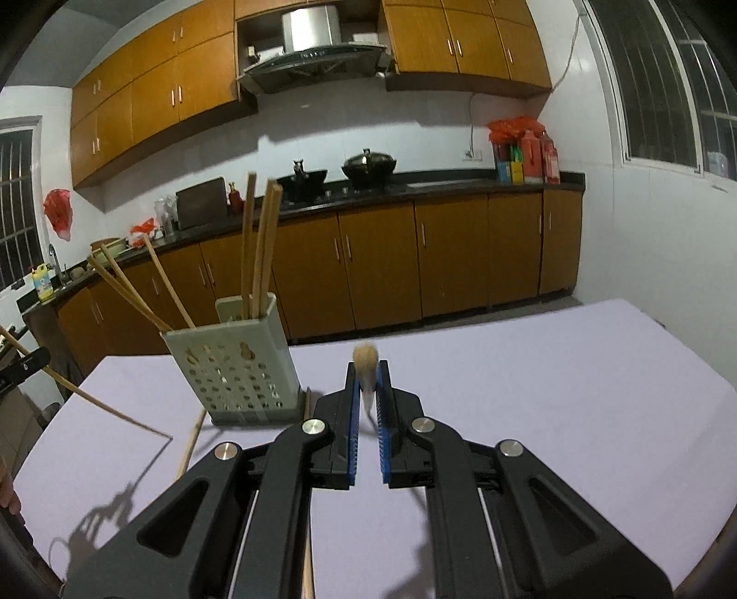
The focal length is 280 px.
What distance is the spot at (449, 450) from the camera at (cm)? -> 6.9
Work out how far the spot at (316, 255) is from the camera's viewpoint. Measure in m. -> 1.414
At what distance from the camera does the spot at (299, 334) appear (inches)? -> 62.9
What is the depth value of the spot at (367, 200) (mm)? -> 1322
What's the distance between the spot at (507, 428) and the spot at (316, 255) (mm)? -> 1279
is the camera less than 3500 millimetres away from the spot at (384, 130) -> Yes
